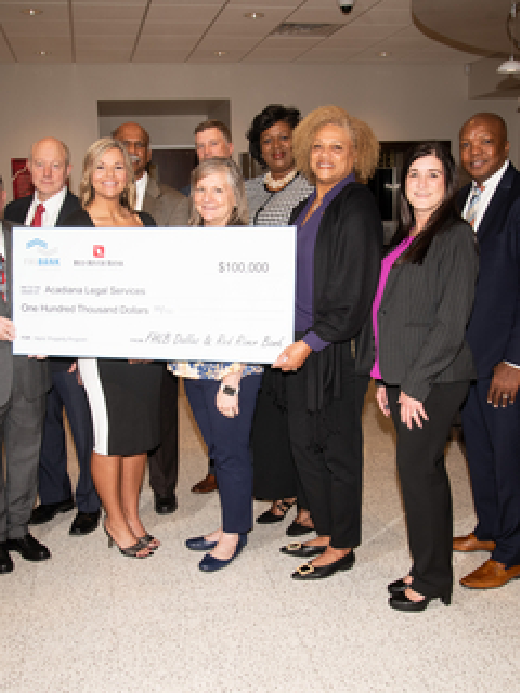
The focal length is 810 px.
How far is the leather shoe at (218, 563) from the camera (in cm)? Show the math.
Edges: (198, 567), (247, 539)
Real size across the line of sight ≈ 23.4 cm
Size in the image = √((247 − 198)² + (567 − 539)²) = 56 px
Distance from the camera = focal length × real size ÷ size in the image = 810 × 23.4 ÷ 56 = 338.5 cm
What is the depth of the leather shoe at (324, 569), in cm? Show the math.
Edges: (291, 575), (355, 559)
Real size across the line of sight ≈ 26.2 cm
Size in the image = √((355 − 291)² + (575 − 559)²) = 66 px
Distance from the camera = focal length × real size ÷ size in the image = 810 × 26.2 ÷ 66 = 321.5 cm
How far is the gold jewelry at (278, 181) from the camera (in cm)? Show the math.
Edges: (262, 179), (297, 176)
Real size across the line of sight ≈ 14.8 cm
Size in the image = √((297 − 262)² + (179 − 176)²) = 35 px
Distance from the camera = focal length × real size ÷ size in the image = 810 × 14.8 ÷ 35 = 342.5 cm
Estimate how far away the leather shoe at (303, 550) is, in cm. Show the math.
Edges: (280, 548), (324, 551)
Real size across the line of sight ≈ 18.5 cm
Size in the image = √((324 − 280)² + (551 − 548)²) = 44 px
Distance from the camera = focal length × real size ÷ size in the image = 810 × 18.5 ÷ 44 = 340.6 cm
